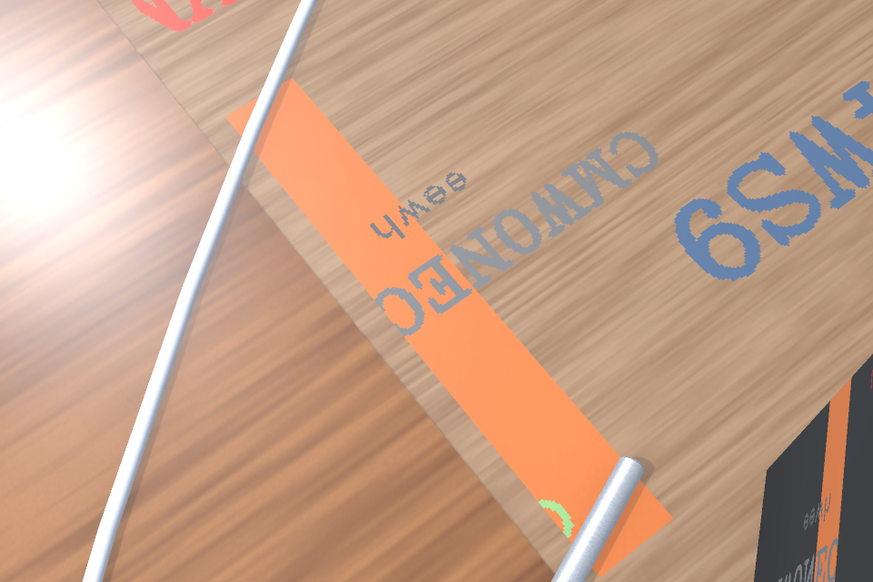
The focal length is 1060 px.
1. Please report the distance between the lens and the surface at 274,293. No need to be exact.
24 cm
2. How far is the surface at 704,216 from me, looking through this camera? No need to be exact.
24 cm
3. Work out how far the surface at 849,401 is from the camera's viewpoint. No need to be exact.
17 cm
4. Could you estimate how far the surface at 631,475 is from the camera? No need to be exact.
21 cm
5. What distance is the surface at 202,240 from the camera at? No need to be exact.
24 cm
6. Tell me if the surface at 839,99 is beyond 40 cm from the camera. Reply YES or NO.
NO
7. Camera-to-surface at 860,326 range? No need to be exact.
23 cm
